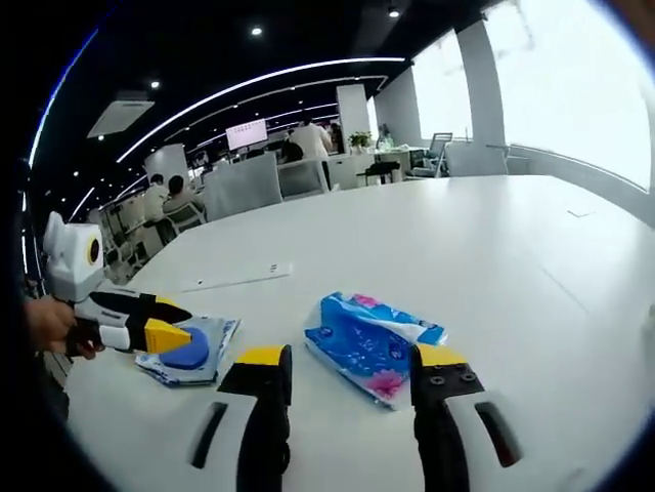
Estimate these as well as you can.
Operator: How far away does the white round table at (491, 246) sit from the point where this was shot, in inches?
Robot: Estimated at 15.2 inches.
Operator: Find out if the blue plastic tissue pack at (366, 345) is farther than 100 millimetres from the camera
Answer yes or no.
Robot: yes
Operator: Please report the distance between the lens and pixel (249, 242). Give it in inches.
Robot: I'd say 24.0 inches.
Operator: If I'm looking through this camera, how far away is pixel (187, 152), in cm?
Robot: Pixel (187, 152) sits about 443.6 centimetres away.
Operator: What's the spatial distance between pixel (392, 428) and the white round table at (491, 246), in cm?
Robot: Estimated: 39.7 centimetres.
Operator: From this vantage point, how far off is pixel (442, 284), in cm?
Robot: It's 32.1 centimetres away.
